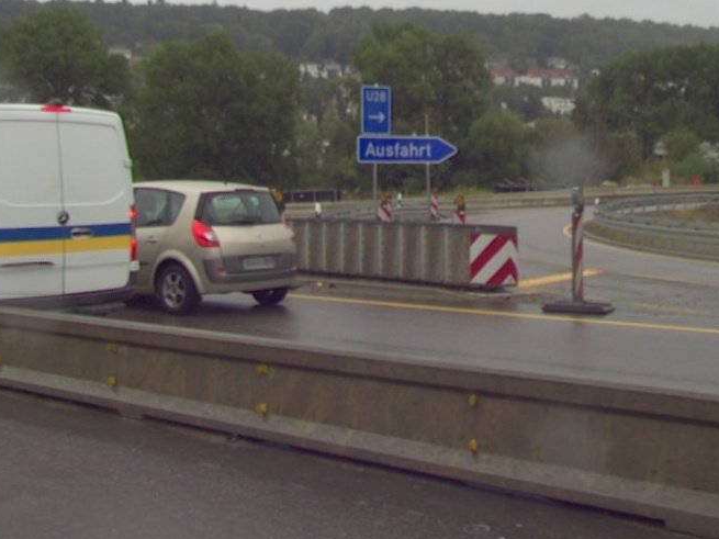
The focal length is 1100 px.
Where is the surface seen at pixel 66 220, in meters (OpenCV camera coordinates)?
(-2.55, -0.42, 9.53)

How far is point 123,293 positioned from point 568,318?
17.8 ft

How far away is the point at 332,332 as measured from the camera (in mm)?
11783

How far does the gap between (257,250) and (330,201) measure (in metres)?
62.5

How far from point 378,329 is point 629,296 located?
19.2 feet

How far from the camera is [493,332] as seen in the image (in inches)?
459

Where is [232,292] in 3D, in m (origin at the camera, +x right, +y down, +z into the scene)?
(-1.47, 0.25, 12.63)

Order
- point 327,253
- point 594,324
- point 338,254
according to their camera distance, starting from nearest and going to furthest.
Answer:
point 594,324, point 327,253, point 338,254

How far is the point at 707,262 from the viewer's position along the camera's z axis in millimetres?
28771

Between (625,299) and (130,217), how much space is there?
8.18 metres

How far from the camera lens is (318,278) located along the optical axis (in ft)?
43.5

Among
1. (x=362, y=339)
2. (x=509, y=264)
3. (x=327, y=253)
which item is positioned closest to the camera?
(x=362, y=339)

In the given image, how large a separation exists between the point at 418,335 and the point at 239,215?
2751 mm

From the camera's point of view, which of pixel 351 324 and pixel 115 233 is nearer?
pixel 115 233

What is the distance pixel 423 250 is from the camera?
16080 mm

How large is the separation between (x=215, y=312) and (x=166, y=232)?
8.39ft

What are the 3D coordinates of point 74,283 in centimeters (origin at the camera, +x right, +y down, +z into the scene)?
(-250, 11, 961)

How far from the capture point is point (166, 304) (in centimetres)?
1042

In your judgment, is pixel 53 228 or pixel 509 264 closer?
pixel 53 228

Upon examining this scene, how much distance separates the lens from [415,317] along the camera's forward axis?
13.2m

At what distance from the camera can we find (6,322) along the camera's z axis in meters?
8.38

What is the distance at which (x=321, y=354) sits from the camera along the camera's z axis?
10.2 metres

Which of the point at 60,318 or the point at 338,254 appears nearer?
the point at 60,318
